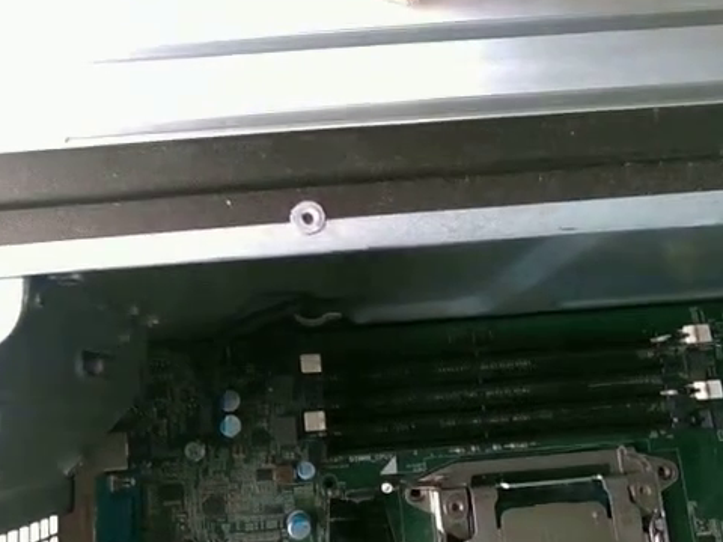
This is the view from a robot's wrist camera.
If you measured straight from the spot at pixel 592,300 to the cpu near 562,541 with a ruler, what would you get (inches)? A rough figure will do.
Roughly 3 inches.
What's the camera's distance to the case wall near 338,182 (inches)? A rough figure will do.
Roughly 3 inches.
What's the depth to the cpu near 562,541 (inches)? A rough figure will do.
Roughly 8 inches.
whether the spot at pixel 594,235 is farther from the viewer than the spot at pixel 517,508
True or false?
False.
Which lies at the greater depth: the spot at pixel 127,8 or the spot at pixel 592,300?
The spot at pixel 127,8.
